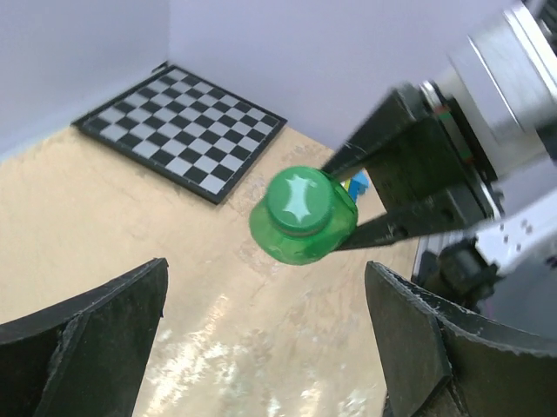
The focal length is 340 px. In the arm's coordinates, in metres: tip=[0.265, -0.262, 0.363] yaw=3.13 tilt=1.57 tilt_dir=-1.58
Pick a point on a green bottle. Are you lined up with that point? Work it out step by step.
Green bottle: pixel (306, 213)
Going straight down, the gripper lands: below the image
Offset right in the image ≈ 0.013 m
Offset up in the image ≈ 0.013 m
Image right, in the arm's axes = (cos(yaw), sin(yaw)) = (cos(3.13), sin(3.13)) = (-1.000, 0.012)
Image up, in the arm's axes = (-sin(yaw), cos(yaw)) = (-0.012, -1.000)
Move = offset right × image right + offset up × image up = 0.013 × (-1.000, 0.012) + 0.013 × (-0.012, -1.000) = (-0.013, -0.013) m
Target = tip + move = (0.265, -0.262) + (-0.013, -0.013) = (0.252, -0.275) m
Distance to move = √((-0.013)² + (-0.013)²) = 0.018 m
Lined up (within 0.02 m)? 0.018 < 0.02, so yes
